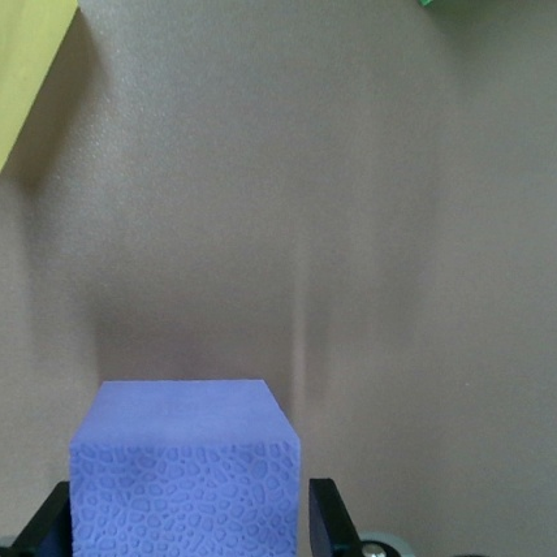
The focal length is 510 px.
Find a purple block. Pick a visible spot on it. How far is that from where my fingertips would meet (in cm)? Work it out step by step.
Where the fingertips would meet: pixel (196, 497), depth ~ 16.4 cm
Purple block: pixel (184, 467), depth ~ 12.8 cm
Forward = object depth - fingertip depth = 12.8 - 16.4 = -3.6 cm
Right of the fingertips ~ -0.1 cm
Down from the fingertips ~ -2.1 cm
Distance = sqrt(forward**2 + right**2 + down**2) = sqrt((-3.6)**2 + (-0.1)**2 + (-2.1)**2) = 4.2 cm
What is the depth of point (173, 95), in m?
0.17
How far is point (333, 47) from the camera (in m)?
0.17
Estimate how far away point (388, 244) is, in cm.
18.6
